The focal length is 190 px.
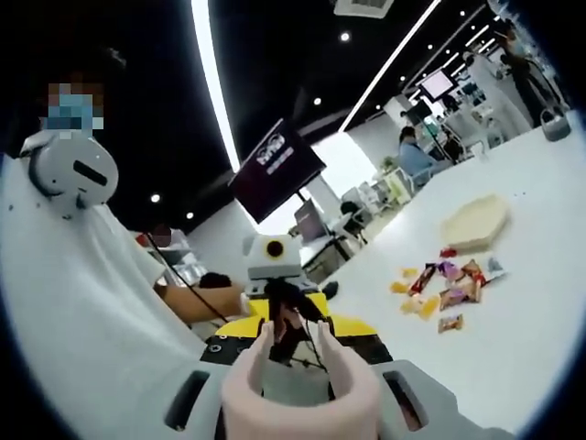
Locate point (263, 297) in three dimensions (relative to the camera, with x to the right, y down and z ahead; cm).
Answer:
(-3.7, 7.8, 20.2)

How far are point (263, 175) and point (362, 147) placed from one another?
522.9cm

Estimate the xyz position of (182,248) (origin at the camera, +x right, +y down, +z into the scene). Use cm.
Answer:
(-186.5, 36.1, 277.7)

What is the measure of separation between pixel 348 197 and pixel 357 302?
2.519 meters

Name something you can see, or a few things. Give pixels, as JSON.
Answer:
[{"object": "white desk", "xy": [512, 339]}]

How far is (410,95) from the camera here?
4532 millimetres

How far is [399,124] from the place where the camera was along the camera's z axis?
4.985 meters

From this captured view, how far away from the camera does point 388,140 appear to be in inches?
209.62

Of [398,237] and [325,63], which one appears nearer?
[398,237]

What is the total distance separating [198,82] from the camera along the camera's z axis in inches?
64.48

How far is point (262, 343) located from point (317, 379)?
0.312m

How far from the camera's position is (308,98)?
3.314 m

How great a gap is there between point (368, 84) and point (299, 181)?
4.300 metres

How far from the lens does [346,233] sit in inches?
95.75

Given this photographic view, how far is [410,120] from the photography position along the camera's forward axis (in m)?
2.981

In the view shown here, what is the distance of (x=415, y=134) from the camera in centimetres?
202.2

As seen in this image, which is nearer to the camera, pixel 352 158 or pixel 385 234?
pixel 385 234

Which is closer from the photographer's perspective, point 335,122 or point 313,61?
point 313,61
